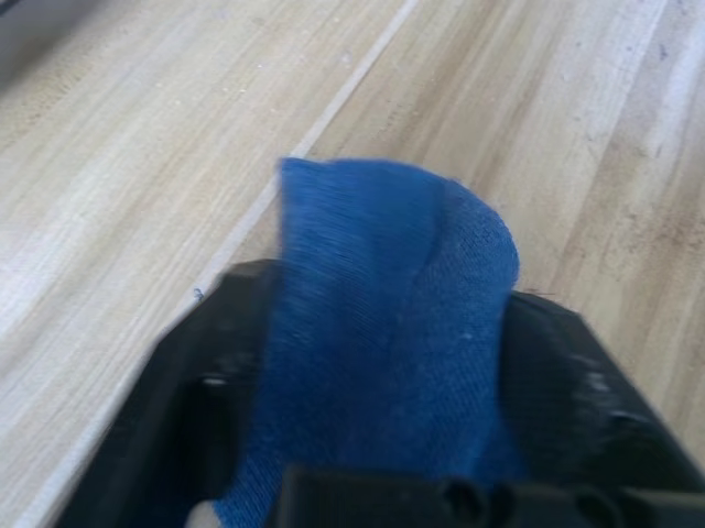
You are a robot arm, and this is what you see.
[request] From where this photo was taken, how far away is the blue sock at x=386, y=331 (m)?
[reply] 0.090 meters.
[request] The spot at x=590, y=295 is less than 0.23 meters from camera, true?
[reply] Yes.
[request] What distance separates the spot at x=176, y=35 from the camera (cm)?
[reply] 14.0 centimeters.
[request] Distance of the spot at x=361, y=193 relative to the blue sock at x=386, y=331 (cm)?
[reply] 3.3 centimeters.
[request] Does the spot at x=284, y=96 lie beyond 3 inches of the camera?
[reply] Yes.
